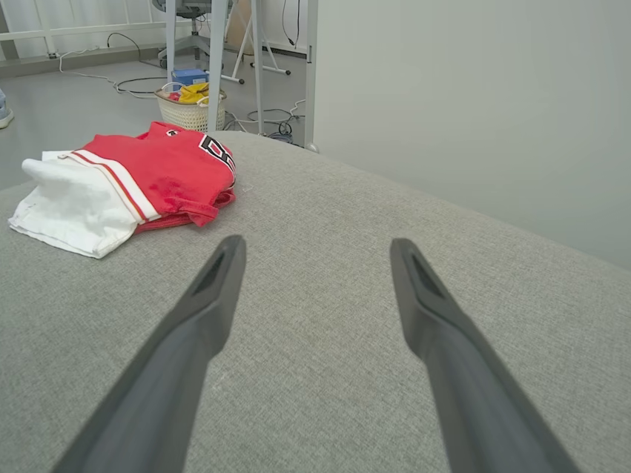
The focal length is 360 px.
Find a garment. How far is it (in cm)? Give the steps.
Pixel: (129, 186)
Edge pixels: (10, 224), (231, 155)
Size in the image = sqrt((231 - 10)^2 + (224 - 155)^2) = 232 px
Actual size ≈ 22.4 cm
Depth = focal length * actual size / size in the image = 360 * 22.4 / 232 = 34.8 cm
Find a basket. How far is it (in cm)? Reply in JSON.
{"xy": [182, 113], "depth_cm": 150.1}
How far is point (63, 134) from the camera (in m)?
1.580
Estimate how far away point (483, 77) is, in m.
0.542
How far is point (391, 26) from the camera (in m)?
0.614
